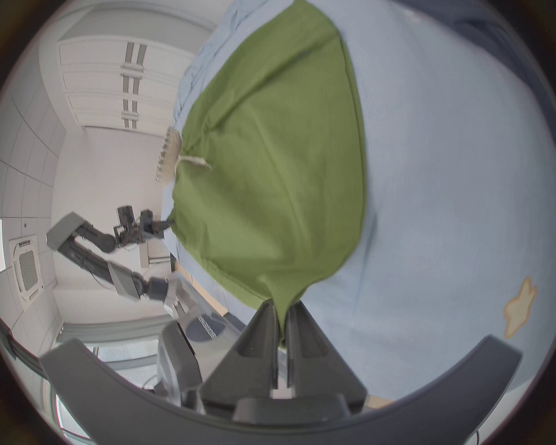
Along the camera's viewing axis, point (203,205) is 18.3 cm out.
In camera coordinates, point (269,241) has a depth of 12.7 cm.
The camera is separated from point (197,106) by 25.3 cm.
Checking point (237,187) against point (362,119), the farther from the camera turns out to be point (237,187).
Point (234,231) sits 15.4 cm from the camera.
